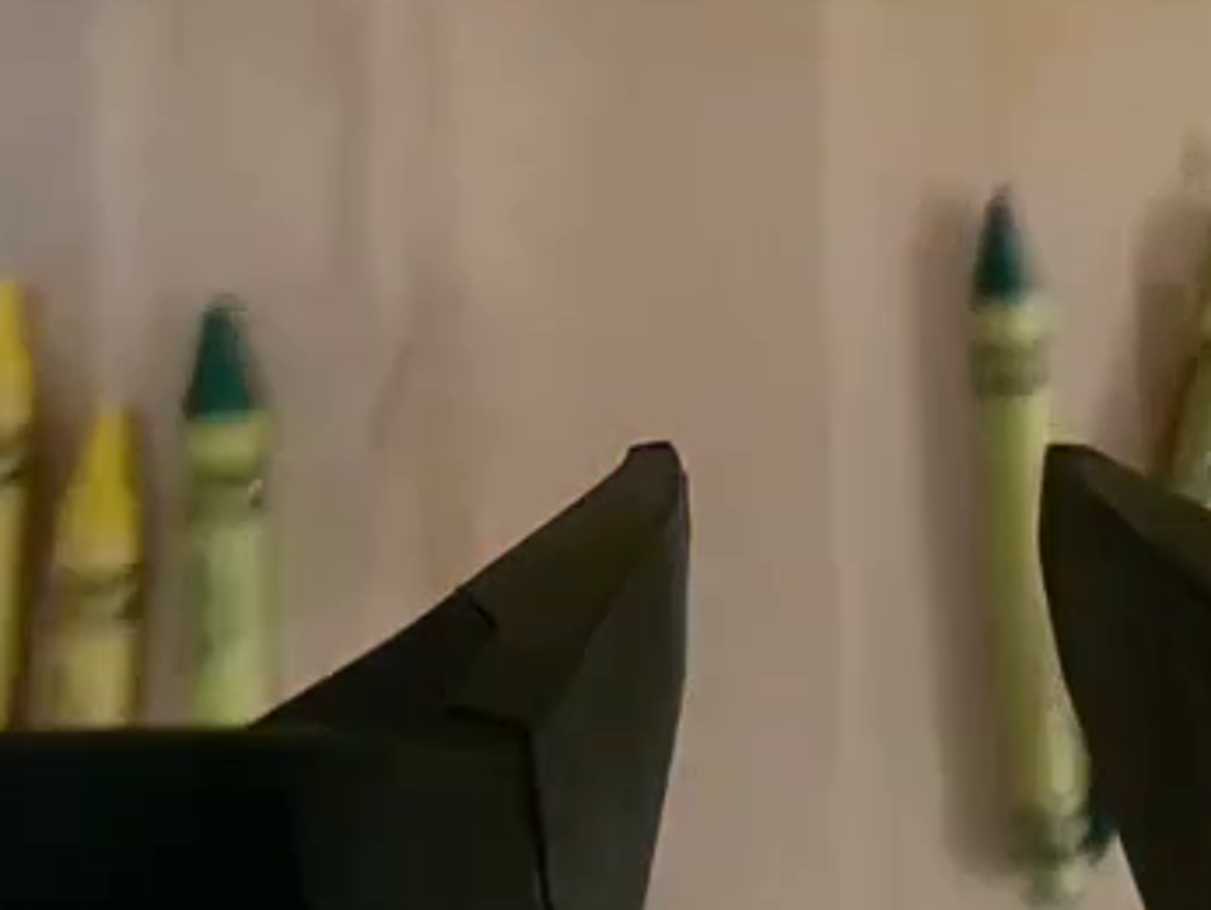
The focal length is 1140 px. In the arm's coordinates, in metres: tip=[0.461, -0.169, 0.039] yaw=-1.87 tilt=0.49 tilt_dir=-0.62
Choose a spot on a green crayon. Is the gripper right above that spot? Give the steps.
Green crayon: pixel (229, 421)
Going straight down, the gripper lands at: (802, 469)
Gap right in the image ≈ -0.071 m
Gap up in the image ≈ 0.005 m
Image right, in the arm's axes = (cos(yaw), sin(yaw)) = (cos(-1.87), sin(-1.87)) = (-0.295, -0.956)
Image up, in the arm's axes = (-sin(yaw), cos(yaw)) = (0.956, -0.295)
Move = gap right × image right + gap up × image up = -0.071 × (-0.295, -0.956) + 0.005 × (0.956, -0.295) = (0.026, 0.066) m
New position = tip + move = (0.461, -0.169) + (0.026, 0.066) = (0.487, -0.103) m
Length of the move = √(0.026² + 0.066²) = 0.071 m
Lined up (within 0.02 m)? 0.071 ≥ 0.02, so no
